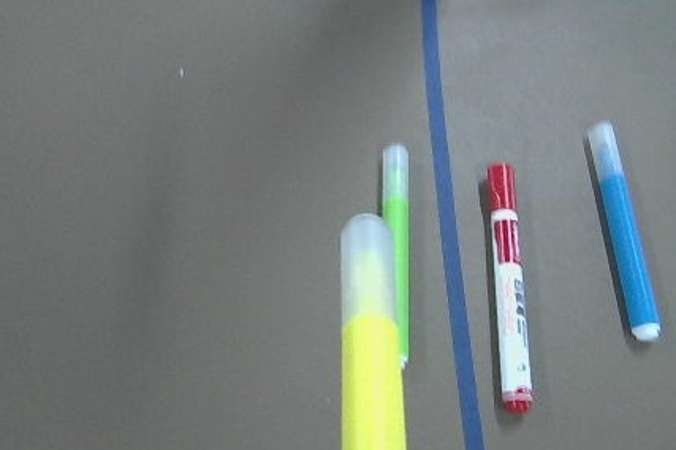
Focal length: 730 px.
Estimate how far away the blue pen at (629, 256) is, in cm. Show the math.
True size: about 13.9 cm
Edges: (598, 124), (649, 342)
Size in the image = sqrt((649 - 598)^2 + (342 - 124)^2) = 224 px
Depth = focal length * true size / size in the image = 730 * 13.9 / 224 = 45.3 cm
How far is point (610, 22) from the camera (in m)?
0.498
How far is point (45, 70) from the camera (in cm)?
46.4
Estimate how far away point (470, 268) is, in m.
0.428
